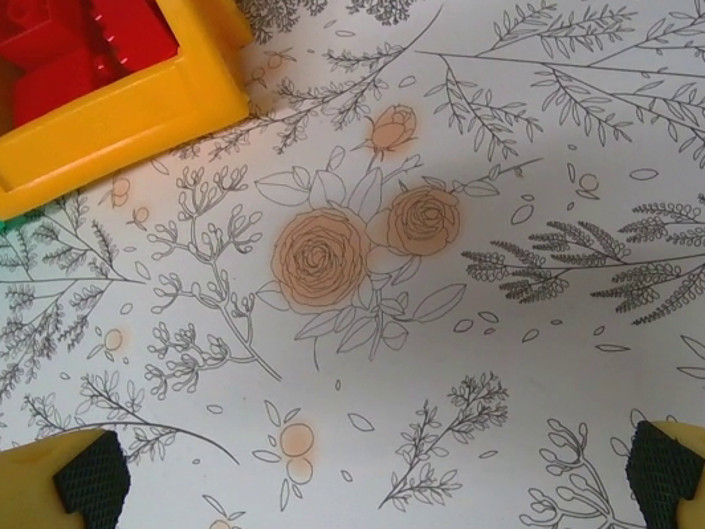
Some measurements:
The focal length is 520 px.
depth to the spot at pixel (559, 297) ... 16.2 cm
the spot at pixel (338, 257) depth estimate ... 19.2 cm
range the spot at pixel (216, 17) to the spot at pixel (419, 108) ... 8.8 cm
